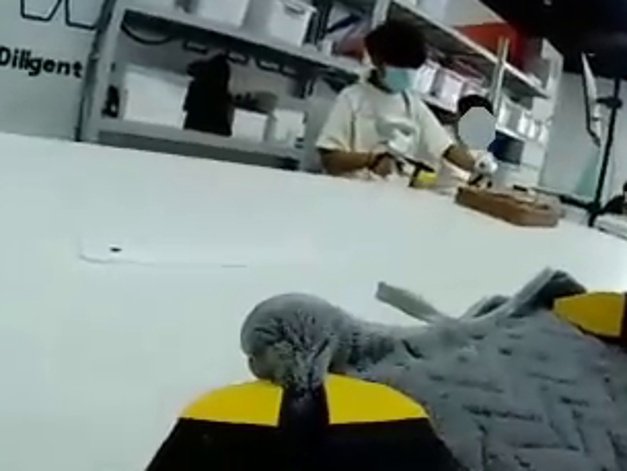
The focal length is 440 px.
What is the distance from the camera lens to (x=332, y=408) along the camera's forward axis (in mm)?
96

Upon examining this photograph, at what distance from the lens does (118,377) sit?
0.197 m

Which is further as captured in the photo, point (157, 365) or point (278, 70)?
point (278, 70)

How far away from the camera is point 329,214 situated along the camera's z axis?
705mm

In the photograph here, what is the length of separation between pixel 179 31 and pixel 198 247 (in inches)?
92.60

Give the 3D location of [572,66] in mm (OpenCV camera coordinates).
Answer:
(3386, -2054, 4578)

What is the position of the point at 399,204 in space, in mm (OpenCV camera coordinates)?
(203, -70, 1006)

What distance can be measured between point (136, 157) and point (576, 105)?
5.447 meters

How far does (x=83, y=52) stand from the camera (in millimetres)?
2065

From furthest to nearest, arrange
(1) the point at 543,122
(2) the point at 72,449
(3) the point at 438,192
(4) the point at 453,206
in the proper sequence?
(1) the point at 543,122, (3) the point at 438,192, (4) the point at 453,206, (2) the point at 72,449

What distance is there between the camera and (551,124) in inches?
184.92

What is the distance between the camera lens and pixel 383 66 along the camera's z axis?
5.262 feet

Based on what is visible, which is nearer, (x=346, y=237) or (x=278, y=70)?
(x=346, y=237)

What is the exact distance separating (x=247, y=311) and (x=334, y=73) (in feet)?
8.742

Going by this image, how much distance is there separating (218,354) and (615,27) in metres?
5.157

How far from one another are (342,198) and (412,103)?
1.000 meters

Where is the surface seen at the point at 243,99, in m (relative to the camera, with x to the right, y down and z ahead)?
(-0.466, -0.900, 2.774)

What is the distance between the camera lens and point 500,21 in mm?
4085

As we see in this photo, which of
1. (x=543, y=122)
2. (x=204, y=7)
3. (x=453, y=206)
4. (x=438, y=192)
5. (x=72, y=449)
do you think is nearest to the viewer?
(x=72, y=449)

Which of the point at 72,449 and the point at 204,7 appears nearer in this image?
the point at 72,449

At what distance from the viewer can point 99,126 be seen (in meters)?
1.774

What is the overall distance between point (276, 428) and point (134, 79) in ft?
7.131

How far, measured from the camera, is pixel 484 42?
3.885 metres
